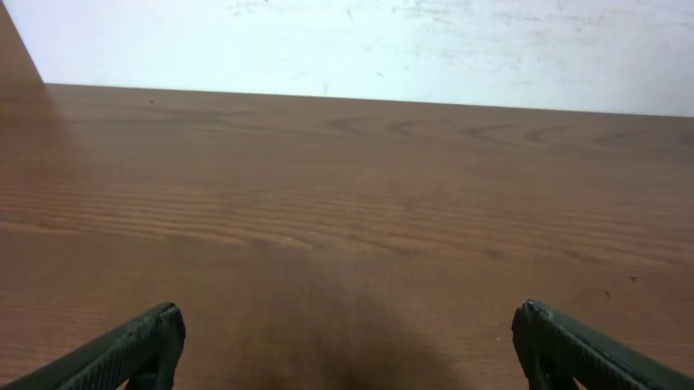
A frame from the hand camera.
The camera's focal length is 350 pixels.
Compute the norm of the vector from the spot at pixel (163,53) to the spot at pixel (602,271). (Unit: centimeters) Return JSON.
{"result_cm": 66.9}
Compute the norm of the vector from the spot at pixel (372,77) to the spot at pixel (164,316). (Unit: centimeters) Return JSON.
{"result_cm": 55.3}
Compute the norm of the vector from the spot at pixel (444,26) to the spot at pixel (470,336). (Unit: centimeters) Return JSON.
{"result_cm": 45.5}
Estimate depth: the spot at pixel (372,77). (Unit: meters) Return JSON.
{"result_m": 0.585}
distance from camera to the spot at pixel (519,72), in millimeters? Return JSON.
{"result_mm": 569}
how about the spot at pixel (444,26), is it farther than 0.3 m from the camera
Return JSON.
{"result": true}
